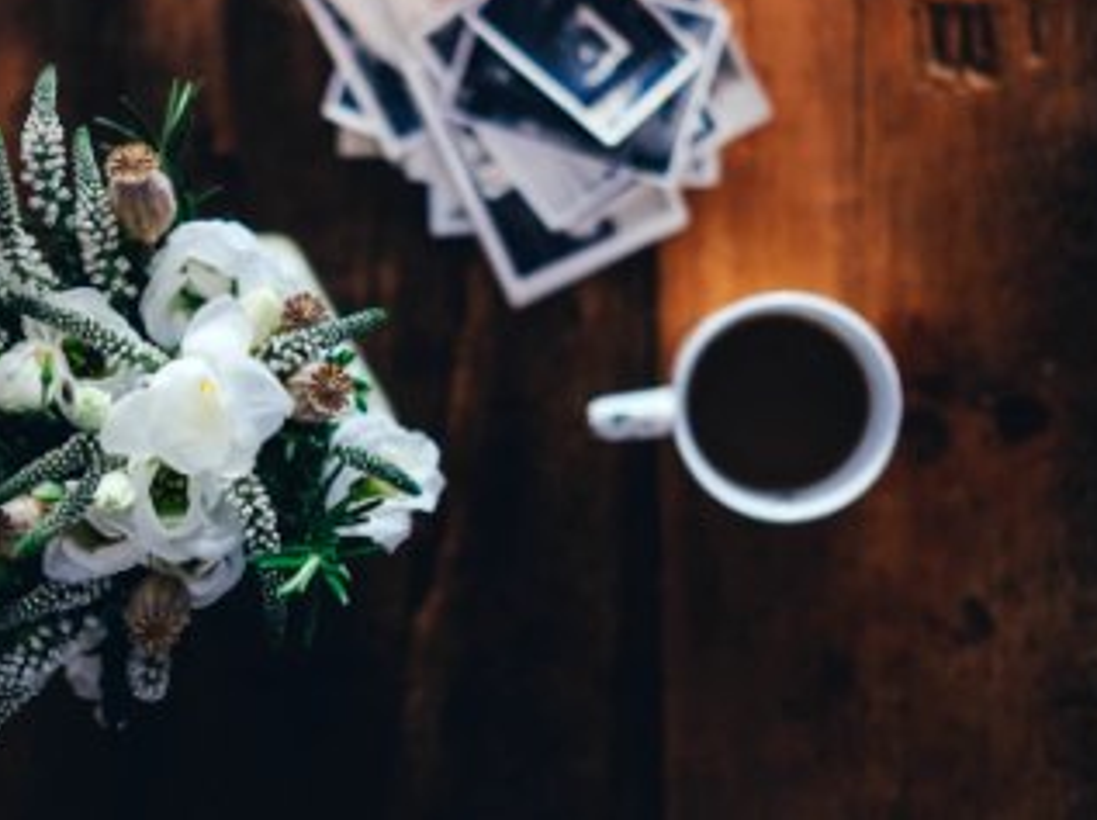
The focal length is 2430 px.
(1) How far is the white flower @ (153, 534) from me, looking through this camera?
A: 79 centimeters
B: 130 centimeters
Solution: A
(2) Grasp planning: width of the white ceramic mug?
A: 20 centimeters
B: 9 centimeters
Solution: B
(3) Farther one, the white ceramic mug or the flower bouquet?
A: the flower bouquet
B: the white ceramic mug
Solution: B
(4) Length of the white flower @ (153, 534)?
A: 2 centimeters
B: 6 centimeters
C: 3 centimeters
Solution: B
(5) In three-dimensional space, how far apart are the flower bouquet @ (112, 410) and the white flower @ (153, 534)?
A: 17 centimeters
B: 4 centimeters
C: 9 centimeters
Solution: B
